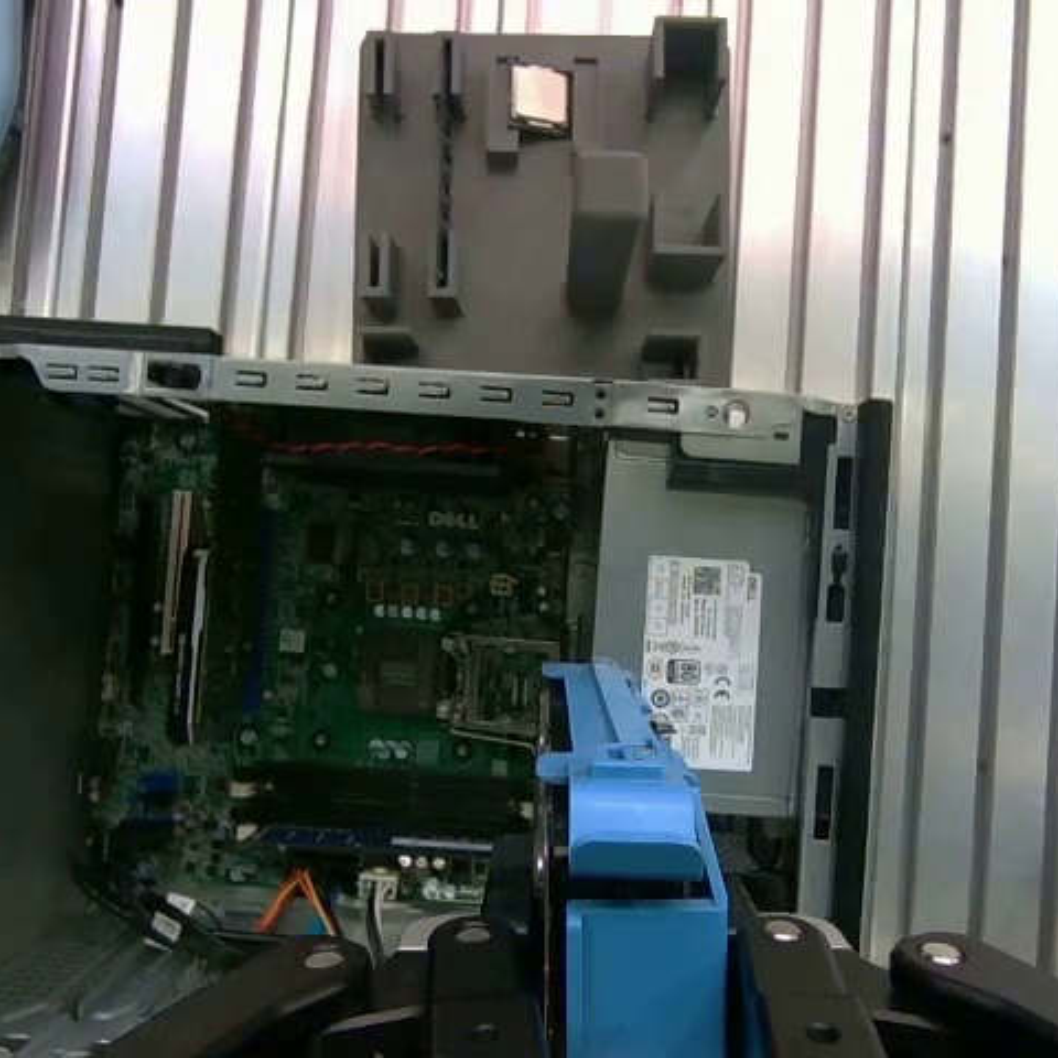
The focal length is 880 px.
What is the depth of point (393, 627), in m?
0.46
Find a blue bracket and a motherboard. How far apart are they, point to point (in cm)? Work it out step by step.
Blue bracket: pixel (644, 948), depth ~ 11.5 cm
Motherboard: pixel (342, 611), depth ~ 46.4 cm
Offset in the image plane ~ 12.5 cm
Depth offset = 46.4 - 11.5 = 34.9 cm
Straight-line distance = sqrt(offset in the image plane**2 + depth offset**2) = sqrt(12.5**2 + 34.9**2) = 37.1 cm
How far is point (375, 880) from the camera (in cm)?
44.2
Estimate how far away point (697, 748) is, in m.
0.32
